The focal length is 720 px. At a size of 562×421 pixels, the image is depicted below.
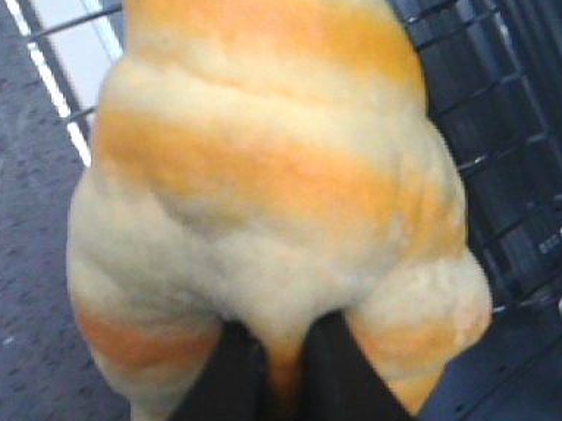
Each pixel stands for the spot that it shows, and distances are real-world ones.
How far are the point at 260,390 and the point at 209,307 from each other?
0.063 ft

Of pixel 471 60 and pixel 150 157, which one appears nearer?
pixel 150 157

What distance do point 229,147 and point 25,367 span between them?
6.50 inches

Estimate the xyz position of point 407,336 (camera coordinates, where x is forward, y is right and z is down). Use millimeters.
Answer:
(112, 19, 19)

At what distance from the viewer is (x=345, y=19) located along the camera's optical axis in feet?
0.36

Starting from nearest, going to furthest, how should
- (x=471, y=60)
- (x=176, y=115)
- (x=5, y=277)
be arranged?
(x=176, y=115) < (x=5, y=277) < (x=471, y=60)

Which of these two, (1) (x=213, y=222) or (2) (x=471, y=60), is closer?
(1) (x=213, y=222)

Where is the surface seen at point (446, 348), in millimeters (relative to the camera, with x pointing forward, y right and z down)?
(117, 27, 22)

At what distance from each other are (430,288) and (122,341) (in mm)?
50

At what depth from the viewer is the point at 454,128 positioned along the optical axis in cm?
32.9

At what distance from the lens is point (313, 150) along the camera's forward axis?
0.337 feet

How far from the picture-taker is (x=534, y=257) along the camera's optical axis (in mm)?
338

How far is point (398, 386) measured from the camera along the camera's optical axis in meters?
0.12

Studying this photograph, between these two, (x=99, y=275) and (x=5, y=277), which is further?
(x=5, y=277)

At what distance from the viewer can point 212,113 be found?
0.10 meters

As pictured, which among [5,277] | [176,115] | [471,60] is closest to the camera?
[176,115]

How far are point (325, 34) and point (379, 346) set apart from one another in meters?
0.05

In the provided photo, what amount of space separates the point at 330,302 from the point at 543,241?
0.26m

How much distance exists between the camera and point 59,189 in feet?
0.82

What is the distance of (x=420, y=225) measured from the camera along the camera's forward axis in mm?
115

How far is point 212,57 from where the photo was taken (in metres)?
0.11

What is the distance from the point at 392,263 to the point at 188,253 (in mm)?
32

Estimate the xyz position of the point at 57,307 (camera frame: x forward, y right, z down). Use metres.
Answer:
(0.245, -0.075, 0.032)
